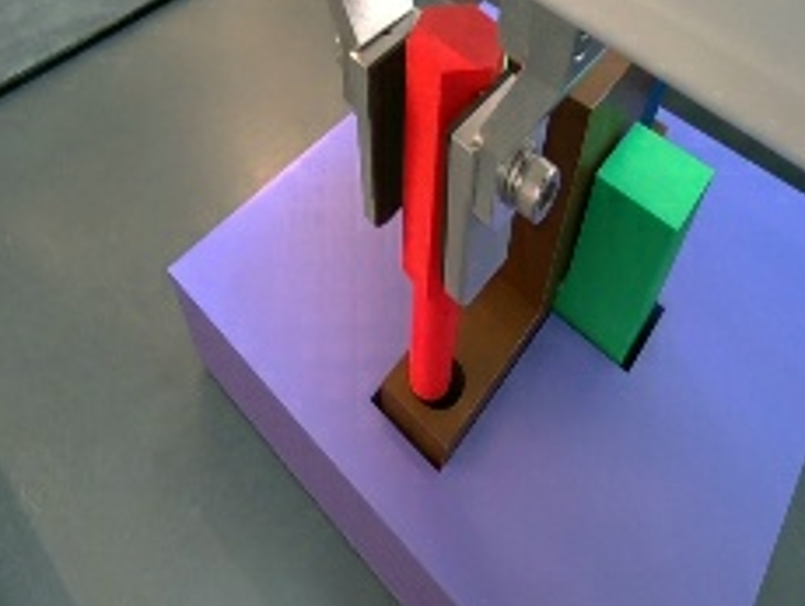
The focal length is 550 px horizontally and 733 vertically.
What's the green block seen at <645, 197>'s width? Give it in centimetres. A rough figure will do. About 3 cm.
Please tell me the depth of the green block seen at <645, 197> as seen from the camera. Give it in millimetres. Estimated at 180 mm.
